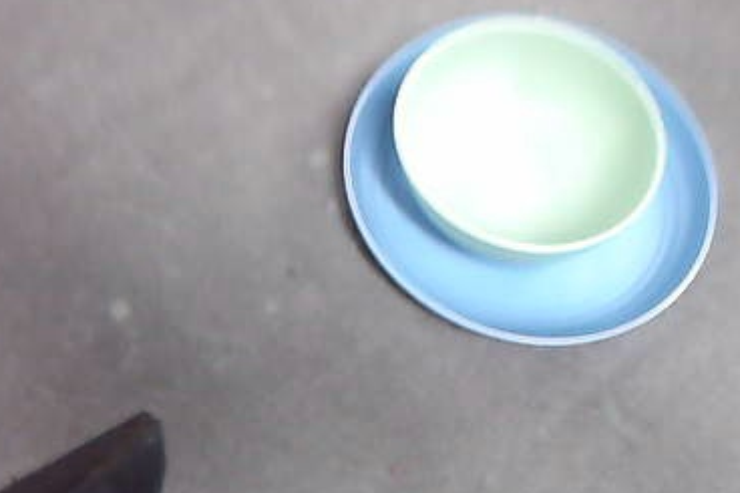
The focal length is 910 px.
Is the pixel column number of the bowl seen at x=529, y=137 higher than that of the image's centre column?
yes
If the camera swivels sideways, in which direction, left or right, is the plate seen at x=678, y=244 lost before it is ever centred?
left
